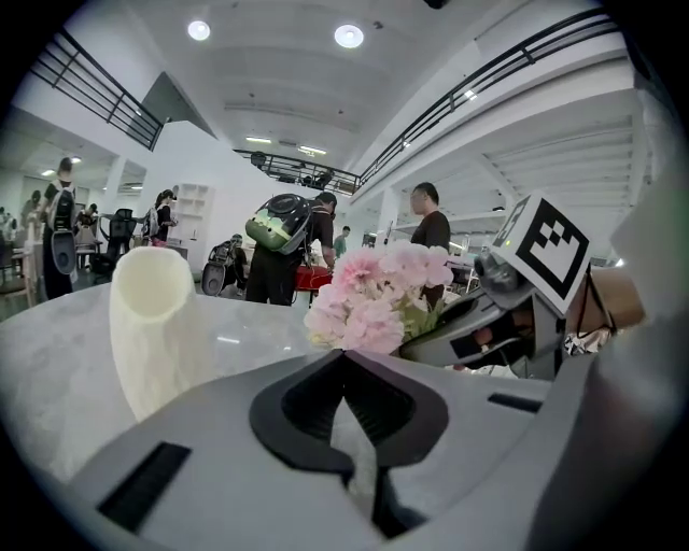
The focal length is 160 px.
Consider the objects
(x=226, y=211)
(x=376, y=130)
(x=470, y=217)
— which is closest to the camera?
(x=470, y=217)

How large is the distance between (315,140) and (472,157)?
258.87 inches

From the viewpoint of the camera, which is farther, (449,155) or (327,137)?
(327,137)

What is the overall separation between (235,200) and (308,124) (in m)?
4.642

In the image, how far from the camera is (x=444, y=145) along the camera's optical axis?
1.427 m

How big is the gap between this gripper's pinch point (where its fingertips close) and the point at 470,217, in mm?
1765

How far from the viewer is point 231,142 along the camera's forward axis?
5035 millimetres

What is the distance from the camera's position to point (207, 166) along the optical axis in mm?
2340

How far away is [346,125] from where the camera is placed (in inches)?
182.79

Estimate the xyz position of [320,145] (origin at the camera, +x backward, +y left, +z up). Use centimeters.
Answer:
(-596.0, 95.5, 555.8)

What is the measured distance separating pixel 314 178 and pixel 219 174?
293.7 cm

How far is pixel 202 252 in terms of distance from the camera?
2.599 meters

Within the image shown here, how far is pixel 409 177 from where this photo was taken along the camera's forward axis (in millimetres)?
2178

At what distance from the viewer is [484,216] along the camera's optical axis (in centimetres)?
112.6

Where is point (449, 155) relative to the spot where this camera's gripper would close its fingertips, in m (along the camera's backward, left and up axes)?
(-1.317, -1.228, 1.419)

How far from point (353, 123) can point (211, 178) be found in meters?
4.976

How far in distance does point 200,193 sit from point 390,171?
143.10 inches

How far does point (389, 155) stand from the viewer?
333.9cm

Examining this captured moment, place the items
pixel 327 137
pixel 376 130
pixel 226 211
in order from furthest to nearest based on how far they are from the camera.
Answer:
pixel 327 137 > pixel 376 130 > pixel 226 211

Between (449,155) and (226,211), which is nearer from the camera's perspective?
(449,155)

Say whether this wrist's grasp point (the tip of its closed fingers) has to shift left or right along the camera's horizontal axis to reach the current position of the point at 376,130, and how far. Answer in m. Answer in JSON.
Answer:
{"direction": "right", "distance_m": 1.044}

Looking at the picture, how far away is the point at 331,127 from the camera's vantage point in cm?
484.1

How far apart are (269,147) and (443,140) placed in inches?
297.96

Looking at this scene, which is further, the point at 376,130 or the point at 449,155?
the point at 376,130

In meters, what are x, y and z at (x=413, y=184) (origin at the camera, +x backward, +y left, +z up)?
(-2.425, -1.214, 1.512)

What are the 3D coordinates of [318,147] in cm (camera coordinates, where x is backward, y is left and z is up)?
(-612.0, 107.1, 558.3)
